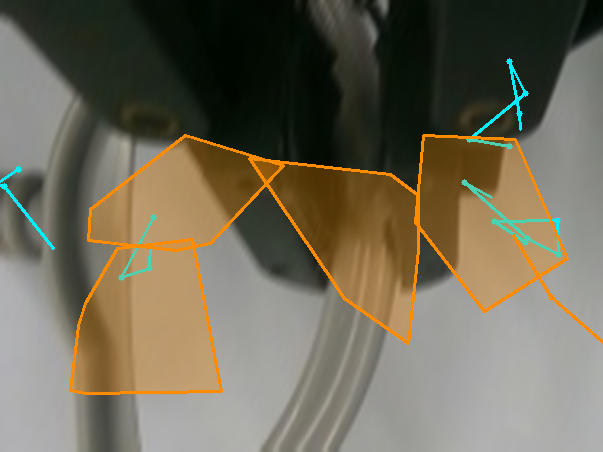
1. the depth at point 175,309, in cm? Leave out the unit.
18.0
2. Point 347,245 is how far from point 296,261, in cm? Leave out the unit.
0.7
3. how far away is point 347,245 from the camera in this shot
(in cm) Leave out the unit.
9.2
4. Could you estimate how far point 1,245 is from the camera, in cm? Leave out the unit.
9.5
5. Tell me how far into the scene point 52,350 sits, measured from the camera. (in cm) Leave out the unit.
19.1
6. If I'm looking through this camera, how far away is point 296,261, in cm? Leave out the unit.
9.2
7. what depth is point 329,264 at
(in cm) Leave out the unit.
9.4
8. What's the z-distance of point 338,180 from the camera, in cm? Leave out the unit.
9.2
